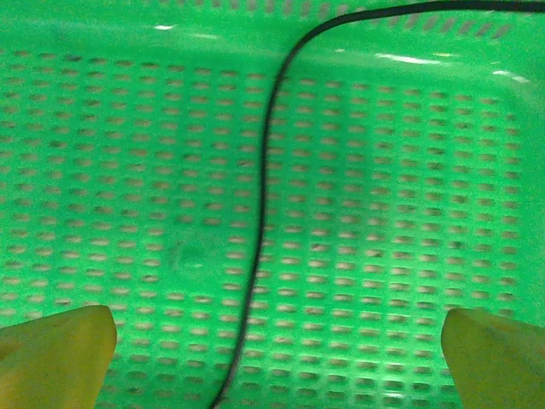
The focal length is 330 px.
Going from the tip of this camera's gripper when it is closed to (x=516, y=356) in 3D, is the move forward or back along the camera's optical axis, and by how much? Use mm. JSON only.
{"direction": "back", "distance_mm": 27}

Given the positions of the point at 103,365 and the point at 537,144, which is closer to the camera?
the point at 103,365

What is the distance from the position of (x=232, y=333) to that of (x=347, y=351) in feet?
0.158

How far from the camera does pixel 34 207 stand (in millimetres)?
141

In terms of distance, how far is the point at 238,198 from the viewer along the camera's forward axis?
0.466 ft

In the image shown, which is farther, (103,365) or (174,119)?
(174,119)

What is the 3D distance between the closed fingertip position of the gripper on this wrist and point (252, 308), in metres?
0.048

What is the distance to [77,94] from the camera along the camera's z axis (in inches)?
5.70

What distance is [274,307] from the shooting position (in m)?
0.139

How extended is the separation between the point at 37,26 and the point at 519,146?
21.8cm

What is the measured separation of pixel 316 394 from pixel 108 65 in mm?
167

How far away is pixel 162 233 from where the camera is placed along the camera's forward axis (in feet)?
0.462

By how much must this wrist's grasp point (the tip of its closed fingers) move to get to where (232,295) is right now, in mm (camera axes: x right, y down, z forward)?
(-18, 4, 46)

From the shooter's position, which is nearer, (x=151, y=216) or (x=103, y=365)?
(x=103, y=365)

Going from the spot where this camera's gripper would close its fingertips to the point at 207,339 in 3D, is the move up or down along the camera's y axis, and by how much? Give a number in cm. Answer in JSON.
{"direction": "down", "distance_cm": 2.2}

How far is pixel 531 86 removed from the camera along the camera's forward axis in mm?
143

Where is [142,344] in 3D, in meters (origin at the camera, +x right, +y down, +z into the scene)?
(-0.054, 0.059, 0.137)

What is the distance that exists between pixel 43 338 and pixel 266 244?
3.35 inches

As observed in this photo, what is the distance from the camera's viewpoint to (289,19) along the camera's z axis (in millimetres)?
133

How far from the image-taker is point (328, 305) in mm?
139

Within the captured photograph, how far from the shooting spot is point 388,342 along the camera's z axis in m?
0.138

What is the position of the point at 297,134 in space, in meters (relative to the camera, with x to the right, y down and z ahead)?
(0.011, -0.030, 0.144)

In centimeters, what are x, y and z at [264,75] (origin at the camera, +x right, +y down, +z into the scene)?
(-0.4, -5.7, 14.6)

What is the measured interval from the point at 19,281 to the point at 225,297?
3.45 inches

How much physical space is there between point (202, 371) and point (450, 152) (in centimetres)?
14.1
